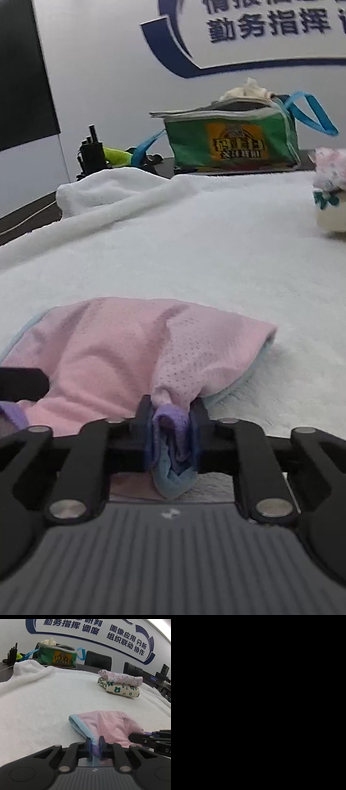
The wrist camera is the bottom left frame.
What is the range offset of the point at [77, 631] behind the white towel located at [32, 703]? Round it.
181 centimeters
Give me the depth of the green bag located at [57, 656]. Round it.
61 centimeters
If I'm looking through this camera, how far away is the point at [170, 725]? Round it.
32 centimeters
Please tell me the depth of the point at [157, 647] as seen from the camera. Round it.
249 centimeters
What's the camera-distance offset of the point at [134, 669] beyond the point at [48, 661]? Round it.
104 centimeters
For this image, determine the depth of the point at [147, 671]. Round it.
296 centimeters
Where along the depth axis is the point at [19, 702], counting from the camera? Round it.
22 centimeters
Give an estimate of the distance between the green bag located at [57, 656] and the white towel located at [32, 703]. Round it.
50 centimeters
